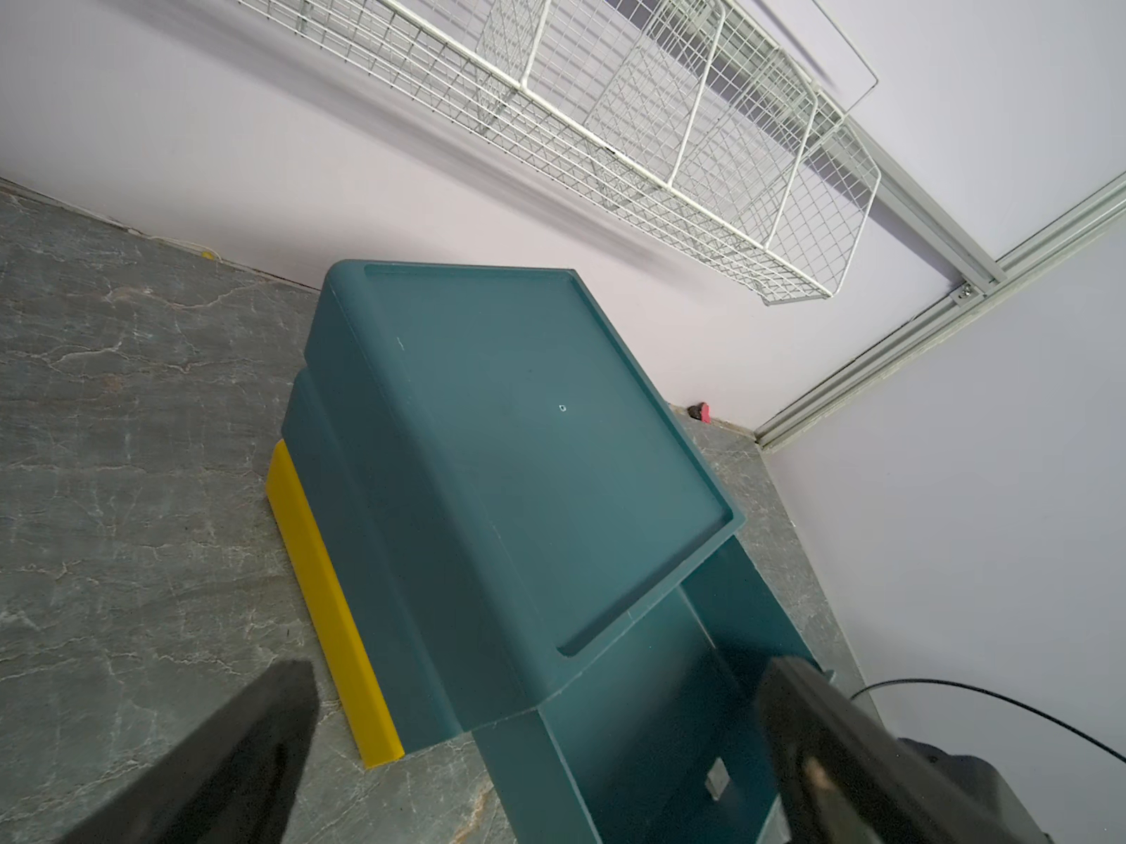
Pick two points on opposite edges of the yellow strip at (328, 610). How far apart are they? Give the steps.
Physical size: about 19.6 cm
Edges: (271, 461), (386, 762)
Size in the image = sqrt((386 - 271)^2 + (762 - 461)^2) = 322 px
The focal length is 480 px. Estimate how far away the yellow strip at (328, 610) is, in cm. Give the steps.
Distance from the camera = focal length * physical size / size in the image = 480 * 19.6 / 322 = 29.2 cm
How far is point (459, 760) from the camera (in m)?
0.35
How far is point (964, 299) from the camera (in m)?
0.70
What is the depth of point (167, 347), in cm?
39.4
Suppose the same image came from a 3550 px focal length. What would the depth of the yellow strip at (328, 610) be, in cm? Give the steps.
Distance from the camera = focal length * physical size / size in the image = 3550 * 19.6 / 322 = 216.1 cm
